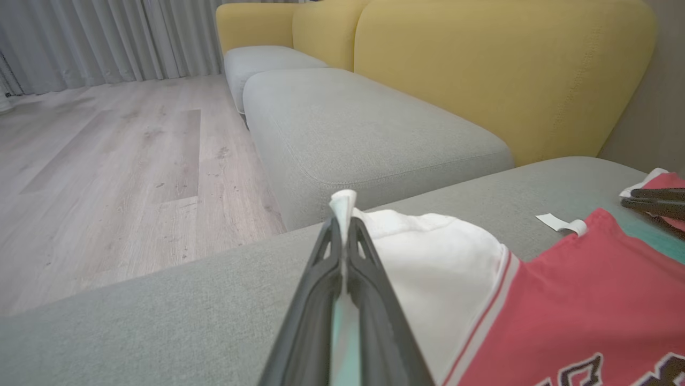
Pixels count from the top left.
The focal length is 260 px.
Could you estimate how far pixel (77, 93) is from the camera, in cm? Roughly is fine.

233 cm

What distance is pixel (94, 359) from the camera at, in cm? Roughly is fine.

20 cm

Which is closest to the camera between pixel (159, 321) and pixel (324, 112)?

pixel (159, 321)

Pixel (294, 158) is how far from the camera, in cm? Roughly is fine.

58 cm

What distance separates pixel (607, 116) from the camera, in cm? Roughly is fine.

63 cm

